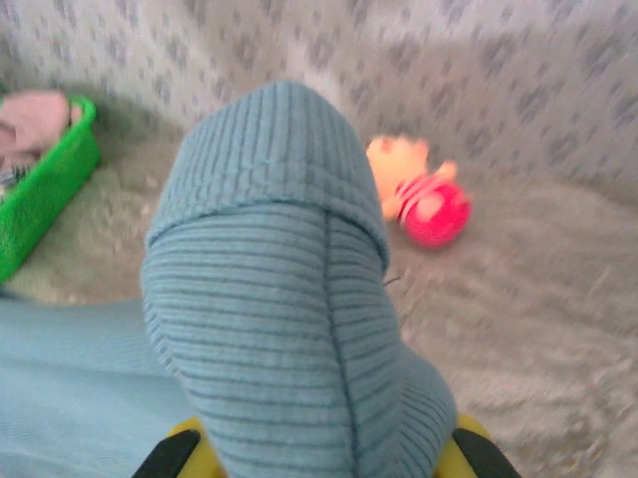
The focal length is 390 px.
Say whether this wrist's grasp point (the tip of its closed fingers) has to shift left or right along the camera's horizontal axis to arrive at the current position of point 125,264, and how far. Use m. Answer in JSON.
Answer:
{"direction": "left", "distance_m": 0.274}

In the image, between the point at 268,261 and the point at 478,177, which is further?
the point at 478,177

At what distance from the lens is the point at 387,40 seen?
506 mm

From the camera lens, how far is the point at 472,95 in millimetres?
528

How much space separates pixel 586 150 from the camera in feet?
1.777

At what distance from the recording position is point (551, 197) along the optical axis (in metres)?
0.534

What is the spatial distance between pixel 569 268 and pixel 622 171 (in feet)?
0.692

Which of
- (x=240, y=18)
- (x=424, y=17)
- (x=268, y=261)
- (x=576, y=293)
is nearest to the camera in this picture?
(x=268, y=261)

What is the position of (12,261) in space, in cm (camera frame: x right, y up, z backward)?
(-43.1, -3.1, -53.9)

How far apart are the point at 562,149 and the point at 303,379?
2.044ft

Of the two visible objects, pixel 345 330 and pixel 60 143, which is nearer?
pixel 345 330

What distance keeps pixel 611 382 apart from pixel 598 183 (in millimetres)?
299

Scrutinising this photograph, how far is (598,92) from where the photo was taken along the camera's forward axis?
0.483m

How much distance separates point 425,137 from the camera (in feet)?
1.956

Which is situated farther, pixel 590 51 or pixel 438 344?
pixel 590 51

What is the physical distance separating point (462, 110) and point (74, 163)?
609 mm

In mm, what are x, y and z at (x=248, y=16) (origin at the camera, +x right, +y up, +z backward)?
(-98, 307, -530)

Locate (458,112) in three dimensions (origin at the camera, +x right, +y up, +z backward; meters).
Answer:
(0.196, 0.182, -0.551)

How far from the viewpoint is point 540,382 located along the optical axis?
37.6 cm

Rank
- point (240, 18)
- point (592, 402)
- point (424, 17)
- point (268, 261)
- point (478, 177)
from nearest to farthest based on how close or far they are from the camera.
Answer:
point (268, 261)
point (592, 402)
point (424, 17)
point (240, 18)
point (478, 177)

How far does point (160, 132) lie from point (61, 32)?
21.2cm

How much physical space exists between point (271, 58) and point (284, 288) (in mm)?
582

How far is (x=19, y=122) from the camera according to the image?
63.7 centimetres

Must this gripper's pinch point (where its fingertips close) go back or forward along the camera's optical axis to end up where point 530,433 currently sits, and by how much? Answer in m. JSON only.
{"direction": "forward", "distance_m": 0.255}

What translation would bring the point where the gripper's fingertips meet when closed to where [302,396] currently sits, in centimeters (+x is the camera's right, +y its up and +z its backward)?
(-0.4, 1.3, 3.8)

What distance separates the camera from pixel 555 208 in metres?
0.520

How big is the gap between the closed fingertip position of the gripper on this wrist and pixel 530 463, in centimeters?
34.0
